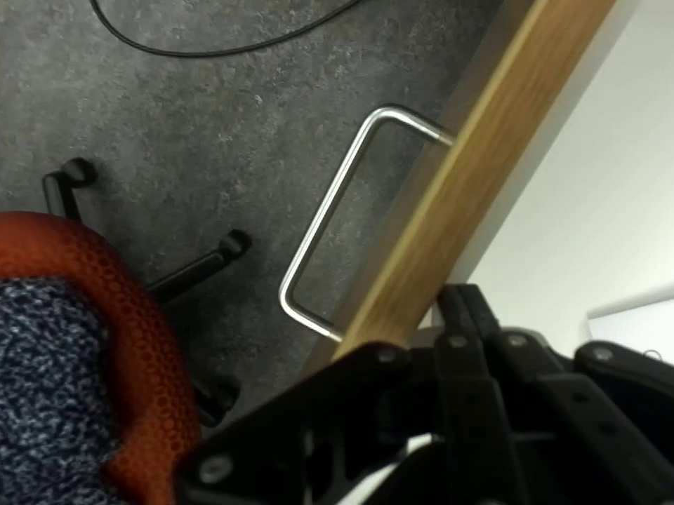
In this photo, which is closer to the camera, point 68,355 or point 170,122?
point 68,355

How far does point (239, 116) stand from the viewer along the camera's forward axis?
1.03 m

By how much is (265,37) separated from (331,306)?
54.4 cm

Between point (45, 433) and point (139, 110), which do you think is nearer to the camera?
point (45, 433)

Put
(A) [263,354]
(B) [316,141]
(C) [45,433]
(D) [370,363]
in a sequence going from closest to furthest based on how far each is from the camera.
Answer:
(D) [370,363]
(C) [45,433]
(B) [316,141]
(A) [263,354]

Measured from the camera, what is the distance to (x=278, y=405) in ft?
0.34

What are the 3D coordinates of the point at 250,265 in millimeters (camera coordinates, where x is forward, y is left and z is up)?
(1094, 181, -27)

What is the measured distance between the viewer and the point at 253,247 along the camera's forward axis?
3.562 feet

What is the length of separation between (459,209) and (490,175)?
1.2 centimetres

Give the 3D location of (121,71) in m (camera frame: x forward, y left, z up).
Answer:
(1.046, 0.428, 0.362)

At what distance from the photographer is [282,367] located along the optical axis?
44.25 inches

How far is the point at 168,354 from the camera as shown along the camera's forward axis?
65.6 cm

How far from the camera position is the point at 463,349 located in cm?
12.3

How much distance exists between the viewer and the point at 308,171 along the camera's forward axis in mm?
1032

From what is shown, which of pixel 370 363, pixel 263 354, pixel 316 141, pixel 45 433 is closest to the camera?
pixel 370 363

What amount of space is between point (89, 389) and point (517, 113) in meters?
0.54

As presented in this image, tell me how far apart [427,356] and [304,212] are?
0.94 meters

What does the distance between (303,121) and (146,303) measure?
51.1 centimetres

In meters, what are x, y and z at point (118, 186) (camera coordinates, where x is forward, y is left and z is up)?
(1.108, 0.460, 0.140)

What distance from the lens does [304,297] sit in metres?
1.09

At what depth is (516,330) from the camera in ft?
0.43

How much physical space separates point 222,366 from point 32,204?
0.54 m

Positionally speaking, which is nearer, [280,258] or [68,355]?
[68,355]
